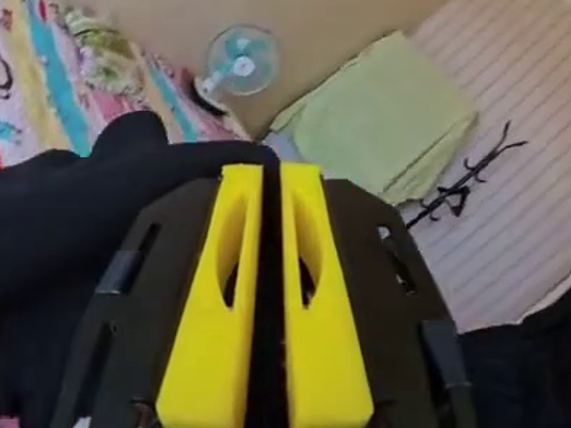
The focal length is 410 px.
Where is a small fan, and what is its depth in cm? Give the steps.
Pixel: (239, 63)
Edge pixels: (220, 34), (250, 95)
Span in the image = √((250 − 220)² + (95 − 34)²) = 68 px
Actual span ≈ 33.4 cm
Distance from the camera = focal length × actual span / span in the image = 410 × 33.4 / 68 = 201.4 cm
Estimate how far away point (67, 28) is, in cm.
141.2
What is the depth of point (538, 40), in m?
2.739
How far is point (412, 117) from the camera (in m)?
2.687
